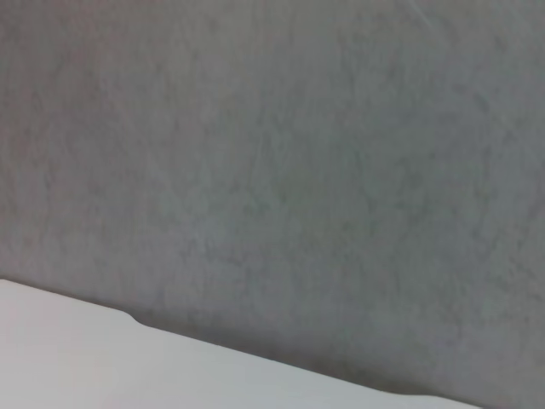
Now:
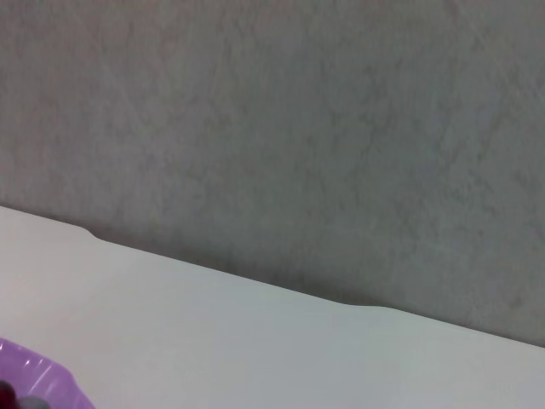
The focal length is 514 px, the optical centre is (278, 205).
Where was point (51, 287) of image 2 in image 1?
[98, 379]
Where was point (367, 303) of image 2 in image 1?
[412, 391]
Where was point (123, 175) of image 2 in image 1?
[165, 261]
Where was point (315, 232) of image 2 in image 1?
[355, 317]
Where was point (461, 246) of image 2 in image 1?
[507, 333]
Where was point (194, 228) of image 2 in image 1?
[234, 313]
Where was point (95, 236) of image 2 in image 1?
[138, 321]
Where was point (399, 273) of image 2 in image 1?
[444, 361]
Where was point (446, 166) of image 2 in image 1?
[486, 253]
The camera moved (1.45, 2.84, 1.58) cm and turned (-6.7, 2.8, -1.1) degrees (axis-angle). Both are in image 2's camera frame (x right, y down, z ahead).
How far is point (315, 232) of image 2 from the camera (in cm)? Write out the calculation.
In image 1: (355, 317)
Lens distortion: small
Corrected for the turn = (355, 317) rotated by (6.7, -2.8, 1.1) degrees = (327, 256)
Parallax in y = 256 - 232 = 24 px
Pixels from centre = 256 - 205 = 51 px
Depth = (focal length · move down - pixels from centre · move ahead) / parallax = (514 · 2.84 - 51 · 1.58) / 24 = (1459.76 - 80.58) / 24 = 1379.18 / 24 = 57.5 cm
